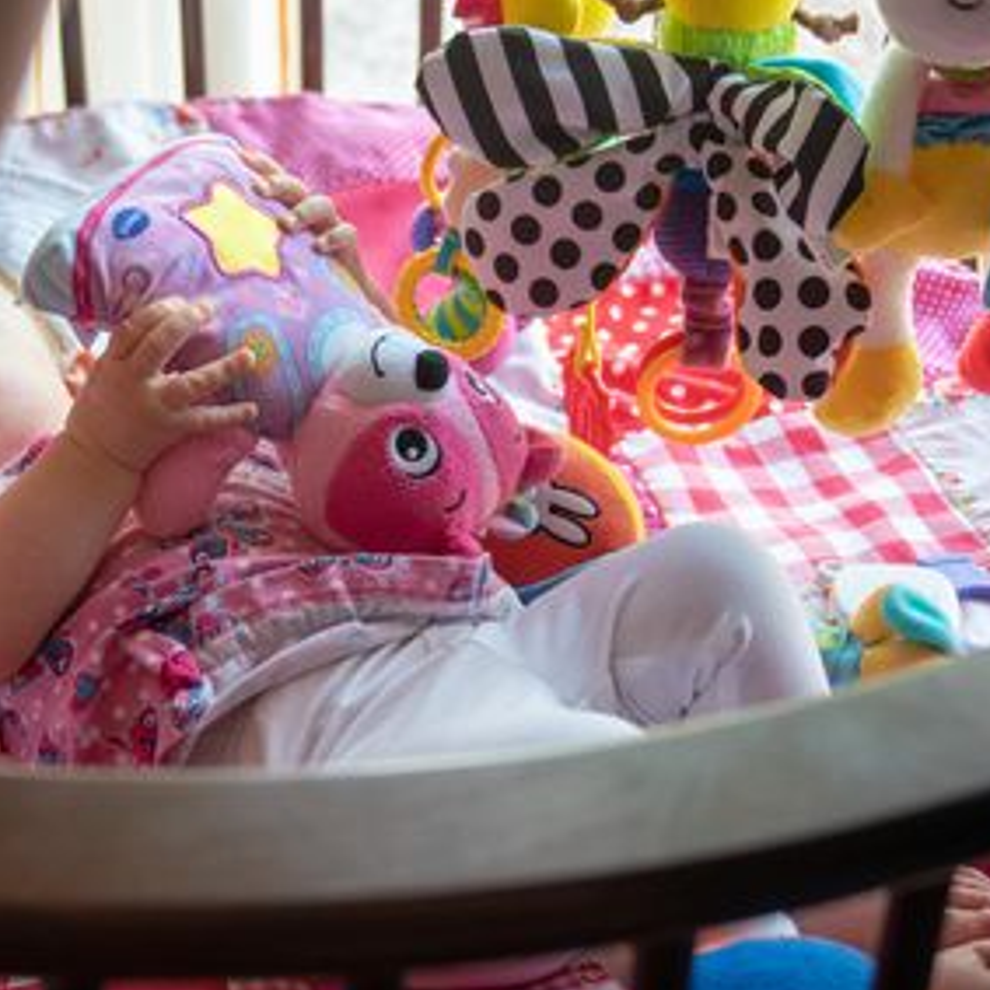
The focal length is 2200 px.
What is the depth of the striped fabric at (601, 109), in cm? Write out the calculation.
Edge pixels: (418, 81), (866, 163)
Actual span ≈ 20.6 cm
Apparent span = √((866 - 418)² + (163 - 81)²) = 455 px
Distance = focal length × actual span / apparent span = 2200 × 20.6 / 455 = 99.6 cm
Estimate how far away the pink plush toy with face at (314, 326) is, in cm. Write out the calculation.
Edge pixels: (104, 190), (474, 552)
Actual span ≈ 27.5 cm
Apparent span = √((474 - 104)² + (552 - 190)²) = 518 px
Distance = focal length × actual span / apparent span = 2200 × 27.5 / 518 = 116.8 cm
